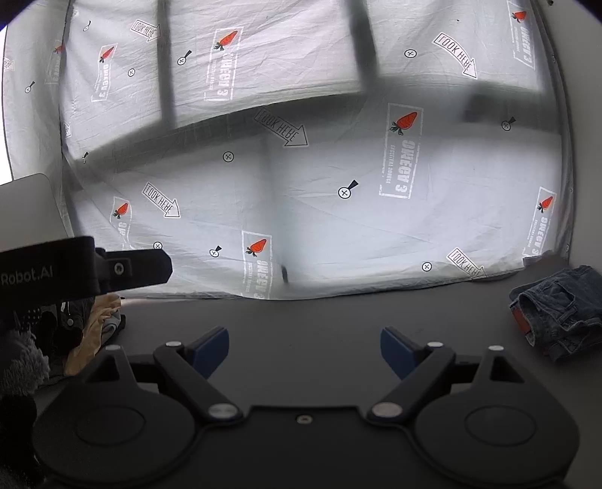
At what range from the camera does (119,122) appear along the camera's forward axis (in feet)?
2.16

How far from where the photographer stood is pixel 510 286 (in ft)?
2.12

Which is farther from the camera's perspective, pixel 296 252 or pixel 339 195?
pixel 296 252

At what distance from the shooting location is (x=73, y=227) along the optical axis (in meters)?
0.80

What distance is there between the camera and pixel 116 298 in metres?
0.71

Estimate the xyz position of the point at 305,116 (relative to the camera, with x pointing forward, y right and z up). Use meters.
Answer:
(0.606, -0.003, 0.342)

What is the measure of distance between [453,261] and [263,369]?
58.2 cm

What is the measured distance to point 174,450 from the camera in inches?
1.60

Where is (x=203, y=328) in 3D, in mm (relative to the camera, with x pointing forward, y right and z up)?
(682, -267, -177)

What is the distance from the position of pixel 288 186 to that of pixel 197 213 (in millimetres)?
268

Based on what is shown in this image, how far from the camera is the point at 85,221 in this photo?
0.80 m

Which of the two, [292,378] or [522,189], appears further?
[522,189]

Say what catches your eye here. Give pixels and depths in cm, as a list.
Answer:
- bare dark counter (320,320): 66.8 cm
- printed backdrop sheet (320,188): 65.2 cm

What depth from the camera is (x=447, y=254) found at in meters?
0.72

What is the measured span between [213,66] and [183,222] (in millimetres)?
449

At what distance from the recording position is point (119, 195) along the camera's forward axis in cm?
74.5

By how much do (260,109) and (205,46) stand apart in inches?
10.52
